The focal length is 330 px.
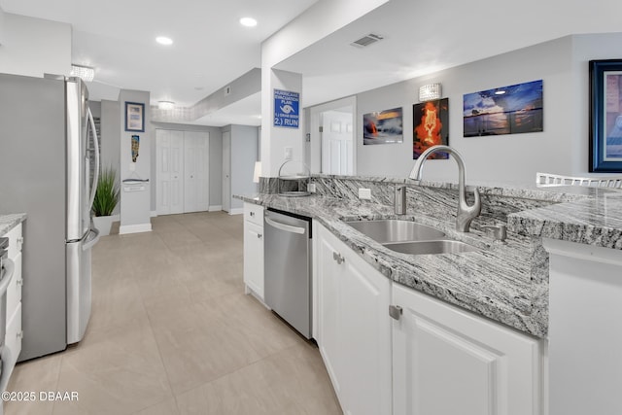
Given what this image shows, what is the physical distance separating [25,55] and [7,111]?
5.23 ft

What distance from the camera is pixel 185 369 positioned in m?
1.84

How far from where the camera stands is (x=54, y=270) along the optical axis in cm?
196

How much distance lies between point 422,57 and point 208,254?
340 centimetres

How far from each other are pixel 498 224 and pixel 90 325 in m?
2.64

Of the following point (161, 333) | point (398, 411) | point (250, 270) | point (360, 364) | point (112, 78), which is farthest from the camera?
point (112, 78)

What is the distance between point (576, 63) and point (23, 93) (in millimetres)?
4131

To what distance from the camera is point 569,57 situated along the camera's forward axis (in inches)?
116

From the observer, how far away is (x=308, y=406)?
1.56 metres

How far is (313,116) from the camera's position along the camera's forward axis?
21.0 ft

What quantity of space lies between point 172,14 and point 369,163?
3293mm

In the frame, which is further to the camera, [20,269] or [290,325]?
[290,325]

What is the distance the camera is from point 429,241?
1.43 m

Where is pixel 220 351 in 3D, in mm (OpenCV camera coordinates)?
(-552, 874, 2029)

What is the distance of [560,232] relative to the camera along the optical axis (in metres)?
0.52

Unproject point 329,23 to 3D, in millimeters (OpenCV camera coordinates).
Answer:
(144, -1392, 2531)

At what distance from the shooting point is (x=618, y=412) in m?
0.48

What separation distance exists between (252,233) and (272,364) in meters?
1.15

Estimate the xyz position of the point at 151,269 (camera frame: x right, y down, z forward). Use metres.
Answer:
(-1.76, 0.68, 3.68)

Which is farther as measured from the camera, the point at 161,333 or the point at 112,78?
the point at 112,78

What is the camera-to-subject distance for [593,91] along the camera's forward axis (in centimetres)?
291

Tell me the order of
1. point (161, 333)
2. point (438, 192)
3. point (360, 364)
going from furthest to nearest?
point (161, 333) → point (438, 192) → point (360, 364)
